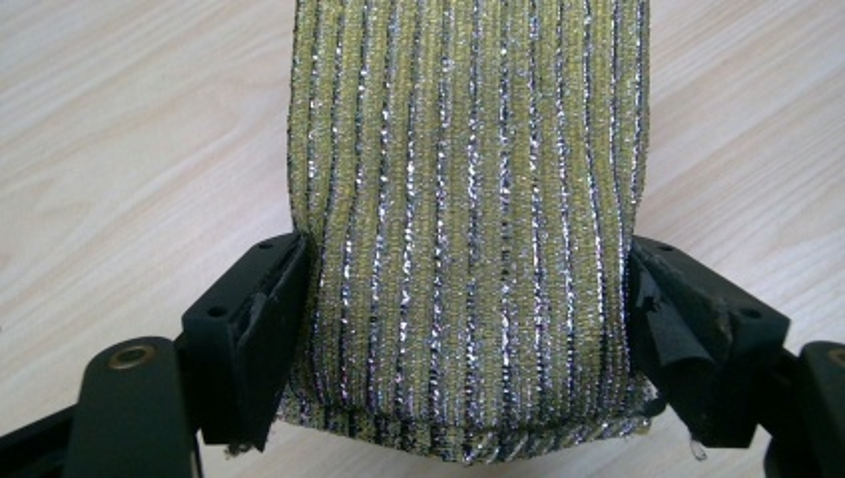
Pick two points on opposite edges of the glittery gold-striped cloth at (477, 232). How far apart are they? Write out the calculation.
Actual span ≈ 6.7 cm
Edges: (305, 232), (630, 232)
Span in pixels = 630 − 305 = 325 px
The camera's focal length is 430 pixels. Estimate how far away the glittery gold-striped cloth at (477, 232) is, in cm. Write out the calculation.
Depth = focal length × actual span / span in pixels = 430 × 6.7 / 325 = 8.9 cm
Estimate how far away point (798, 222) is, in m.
0.155
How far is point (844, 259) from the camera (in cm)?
15.1
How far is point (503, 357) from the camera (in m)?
0.083
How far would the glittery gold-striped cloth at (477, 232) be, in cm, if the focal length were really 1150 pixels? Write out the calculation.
Depth = focal length × actual span / span in pixels = 1150 × 6.7 / 325 = 23.7 cm
